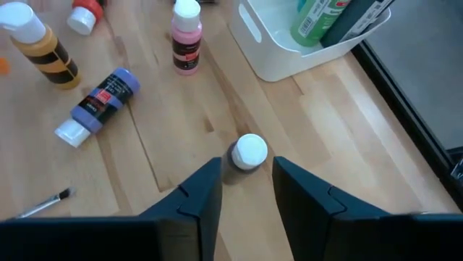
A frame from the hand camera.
Q: To find the orange bottle at (34, 39) in the image after spotting the pink bottle at (187, 26), should I look left or right? Answer in JSON.
A: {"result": "left"}
Q: Sweeping across the image from its right edge, which of the orange bottle at (34, 39) or the pink bottle at (187, 26) would the gripper draw level with first? Answer in JSON.
A: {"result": "the pink bottle"}
Q: In pixel coordinates with the origin at the top-left and y increasing downward, which has the smaller y value: the orange bottle at (34, 39) or the white cap at (249, 151)? Answer in JSON.
A: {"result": "the orange bottle"}
Q: Sweeping your gaze up the frame from its lower edge, which would you notice first, the orange bottle at (34, 39) or the white cap at (249, 151)? Answer in JSON.
A: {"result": "the white cap"}
